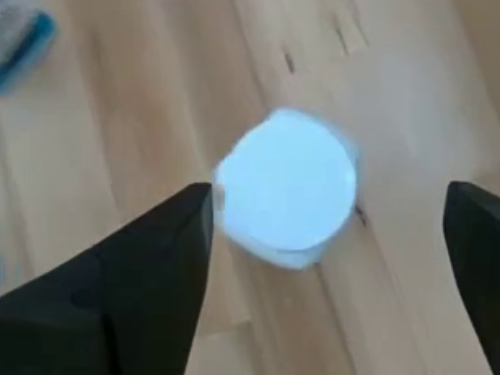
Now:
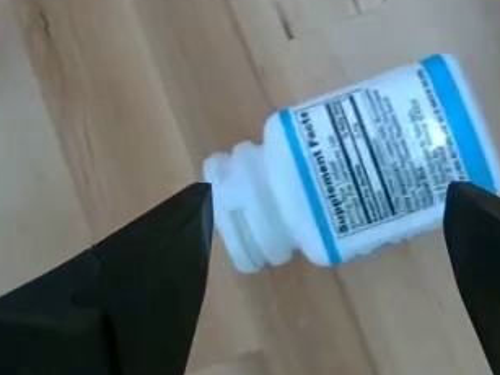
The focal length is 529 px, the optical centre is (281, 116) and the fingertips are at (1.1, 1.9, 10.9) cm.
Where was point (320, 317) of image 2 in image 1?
[301, 296]
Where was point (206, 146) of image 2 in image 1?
[218, 152]
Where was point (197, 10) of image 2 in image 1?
[220, 47]
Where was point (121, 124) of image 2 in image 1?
[151, 133]
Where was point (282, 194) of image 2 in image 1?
[275, 189]
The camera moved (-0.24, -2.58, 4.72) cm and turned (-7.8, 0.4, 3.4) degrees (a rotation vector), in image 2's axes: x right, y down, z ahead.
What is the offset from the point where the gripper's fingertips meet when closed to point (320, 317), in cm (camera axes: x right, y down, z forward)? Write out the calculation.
In image 1: (301, 296)
Lens distortion: small
Corrected for the turn = (301, 296) rotated by (7.8, -0.4, -3.4) degrees = (305, 217)
Parallax in y = 217 − 317 = -100 px
Pixels from centre = 217 − 116 = 101 px
Depth = (focal length × move down − pixels from centre × move ahead) / parallax = (529 × (-2.58) − 101 × 4.72) / (-100) = (-1364.82 − 476.72) / (-100) = -1841.54 / (-100) = 18.4 cm
Right of the camera = (x − centre x) × depth / focal length = (320 − 281) × 18.4 / 529 = 1.4 cm
Down from the camera = (y − centre y) × depth / focal length = (317 − 116) × 18.4 / 529 = 7.0 cm
Offset = (right, down, depth) − fingertips = (1.4, 7.0, 18.4) − (1.1, 1.9, 10.9) = (0.3, 5.1, 7.5) cm
Between the fingers? no
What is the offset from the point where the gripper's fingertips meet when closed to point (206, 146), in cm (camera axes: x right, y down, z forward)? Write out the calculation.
In image 1: (218, 152)
Lens distortion: small
Corrected for the turn = (218, 152) rotated by (7.8, -0.4, -3.4) degrees = (214, 84)
Parallax in y = 84 − 146 = -62 px
Pixels from centre = 84 − 116 = -32 px
Depth = (focal length × move down − pixels from centre × move ahead) / parallax = (529 × (-2.58) − (-32) × 4.72) / (-62) = (-1364.82 − (-151.04)) / (-62) = -1213.78 / (-62) = 19.6 cm
Right of the camera = (x − centre x) × depth / focal length = (206 − 281) × 19.6 / 529 = -2.8 cm
Down from the camera = (y − centre y) × depth / focal length = (146 − 116) × 19.6 / 529 = 1.1 cm
Offset = (right, down, depth) − fingertips = (-2.8, 1.1, 19.6) − (1.1, 1.9, 10.9) = (-3.9, -0.8, 8.7) cm
Between the fingers? no
